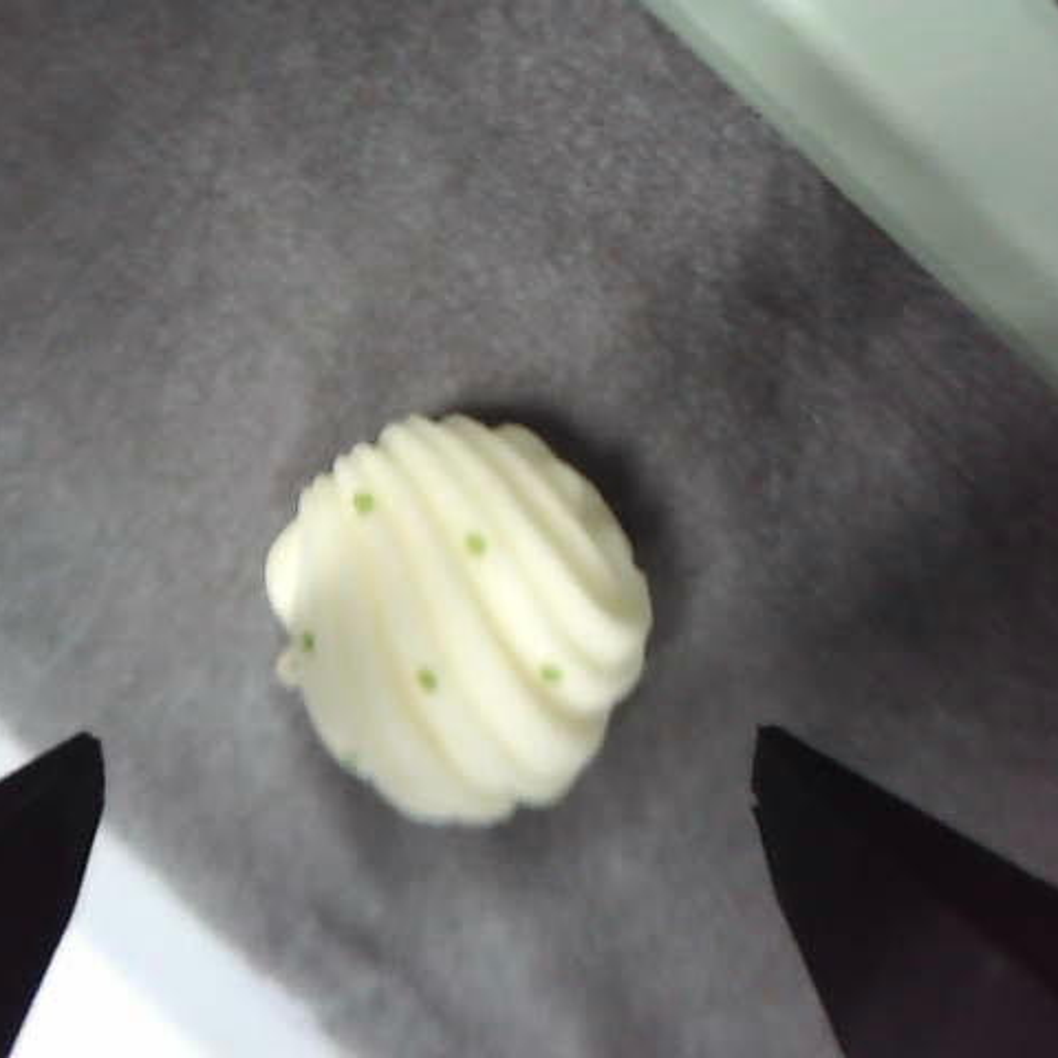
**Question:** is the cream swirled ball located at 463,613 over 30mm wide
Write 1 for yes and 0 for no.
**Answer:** 1

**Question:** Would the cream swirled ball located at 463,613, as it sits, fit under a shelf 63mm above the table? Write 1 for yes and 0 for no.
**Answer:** 1

